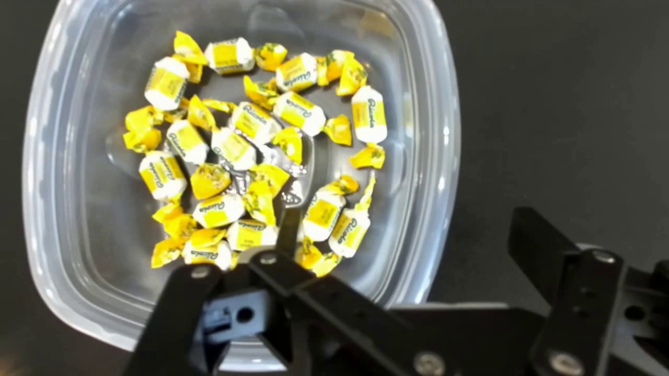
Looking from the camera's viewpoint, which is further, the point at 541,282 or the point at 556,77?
the point at 556,77

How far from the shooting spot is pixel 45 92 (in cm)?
15.2

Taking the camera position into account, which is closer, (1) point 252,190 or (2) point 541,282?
(2) point 541,282

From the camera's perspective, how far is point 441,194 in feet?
0.528

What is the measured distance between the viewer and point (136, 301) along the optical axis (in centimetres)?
17.6

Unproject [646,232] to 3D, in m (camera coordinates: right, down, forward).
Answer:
(0.159, 0.022, 0.197)

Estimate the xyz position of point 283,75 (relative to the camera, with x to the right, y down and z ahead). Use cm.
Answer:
(-2.9, -6.2, 20.8)

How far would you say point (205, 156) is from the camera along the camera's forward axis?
199mm

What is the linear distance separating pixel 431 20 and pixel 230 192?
0.126 meters

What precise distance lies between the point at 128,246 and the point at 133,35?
0.336ft

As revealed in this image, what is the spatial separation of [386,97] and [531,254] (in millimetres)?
103

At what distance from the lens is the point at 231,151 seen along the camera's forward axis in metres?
0.197

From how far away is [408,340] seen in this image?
74 millimetres

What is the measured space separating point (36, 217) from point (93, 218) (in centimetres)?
2.4

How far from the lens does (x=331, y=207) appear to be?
191mm

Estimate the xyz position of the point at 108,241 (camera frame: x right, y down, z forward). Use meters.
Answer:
(-0.108, 0.025, 0.181)

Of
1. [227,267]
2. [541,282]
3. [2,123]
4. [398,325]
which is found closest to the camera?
[398,325]

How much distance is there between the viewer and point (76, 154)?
0.168 m

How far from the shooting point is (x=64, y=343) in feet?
0.714

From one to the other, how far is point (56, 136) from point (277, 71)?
0.107 m

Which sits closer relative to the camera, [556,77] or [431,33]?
[431,33]

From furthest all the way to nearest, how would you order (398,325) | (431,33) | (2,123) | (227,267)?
1. (2,123)
2. (227,267)
3. (431,33)
4. (398,325)

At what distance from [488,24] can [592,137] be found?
82 mm
